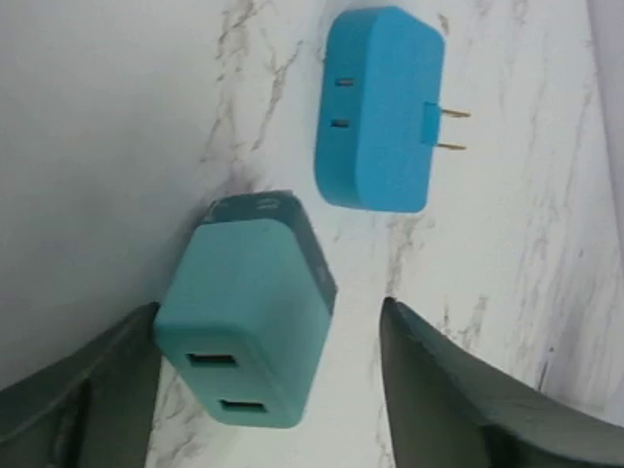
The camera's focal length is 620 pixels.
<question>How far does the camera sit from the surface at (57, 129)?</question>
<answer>~12.6 cm.</answer>
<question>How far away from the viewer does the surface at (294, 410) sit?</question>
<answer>~15.0 cm.</answer>
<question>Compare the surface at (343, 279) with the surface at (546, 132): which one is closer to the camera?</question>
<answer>The surface at (343, 279).</answer>
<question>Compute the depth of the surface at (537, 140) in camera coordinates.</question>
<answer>~37.6 cm.</answer>
